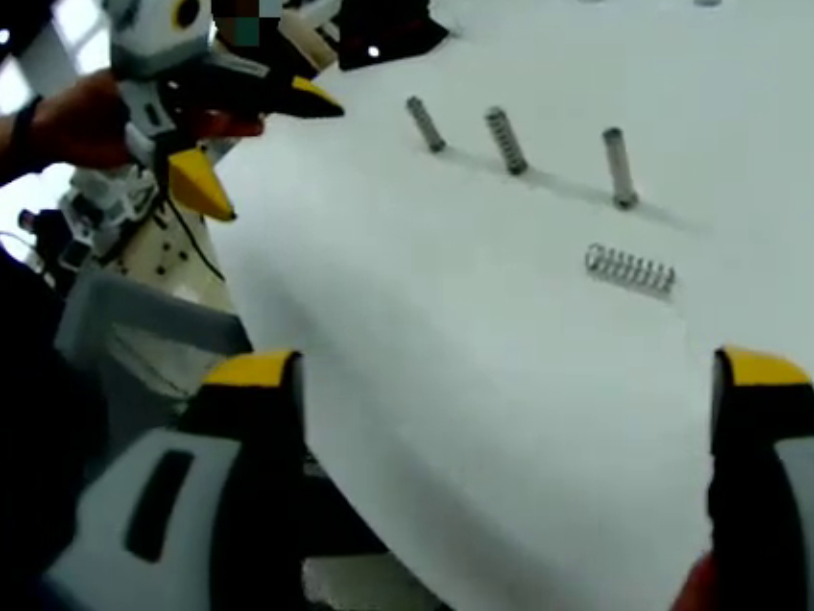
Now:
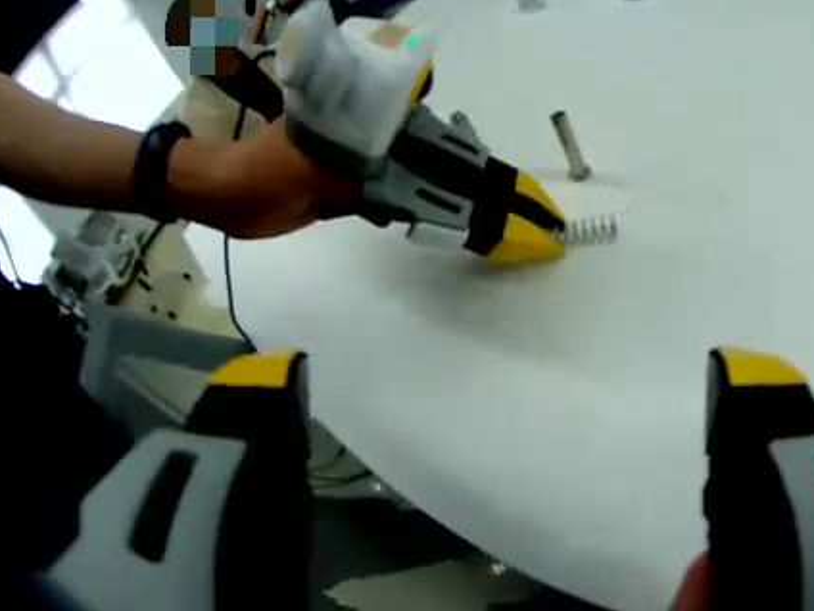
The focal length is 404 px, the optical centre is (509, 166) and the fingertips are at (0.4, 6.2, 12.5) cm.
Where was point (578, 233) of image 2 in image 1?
[615, 269]
